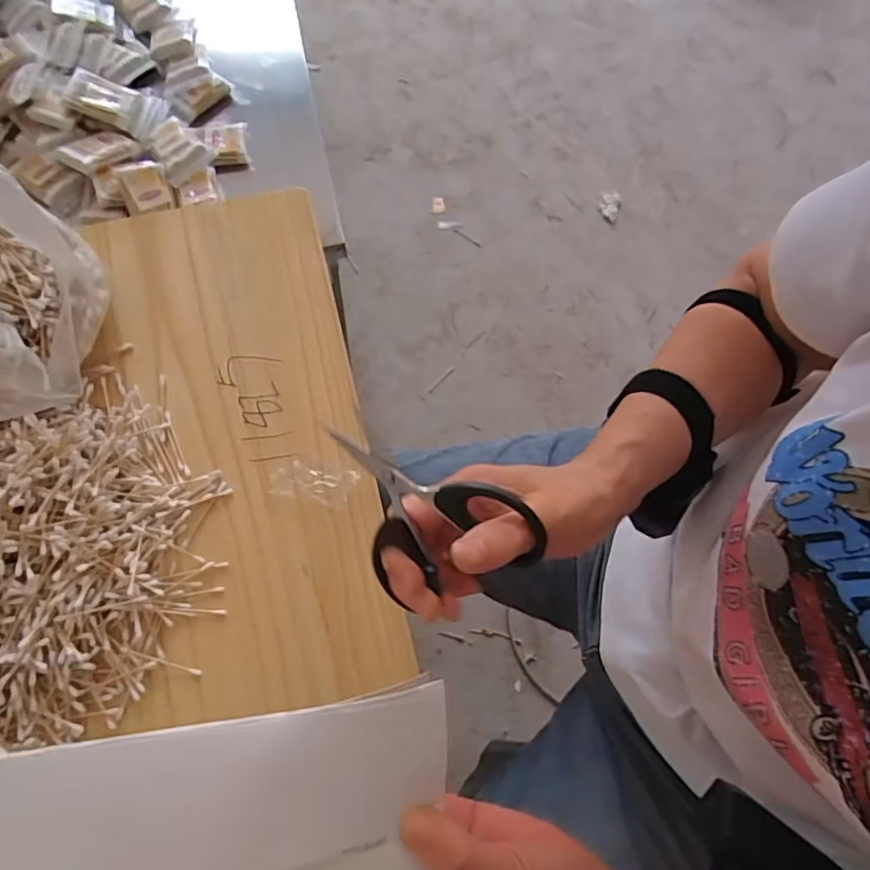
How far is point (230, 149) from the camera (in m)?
0.707
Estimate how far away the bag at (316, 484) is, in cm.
55.8
